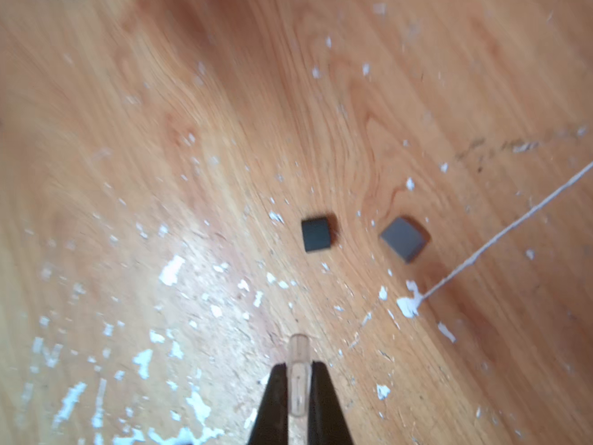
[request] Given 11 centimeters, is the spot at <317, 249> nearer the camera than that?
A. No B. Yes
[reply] A
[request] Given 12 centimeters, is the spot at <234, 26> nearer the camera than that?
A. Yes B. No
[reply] B
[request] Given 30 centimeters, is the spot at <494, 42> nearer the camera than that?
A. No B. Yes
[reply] B
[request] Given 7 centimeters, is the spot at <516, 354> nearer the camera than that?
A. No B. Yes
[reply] A
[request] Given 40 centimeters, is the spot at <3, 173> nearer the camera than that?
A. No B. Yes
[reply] B
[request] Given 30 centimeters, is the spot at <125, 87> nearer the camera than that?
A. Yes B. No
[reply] A
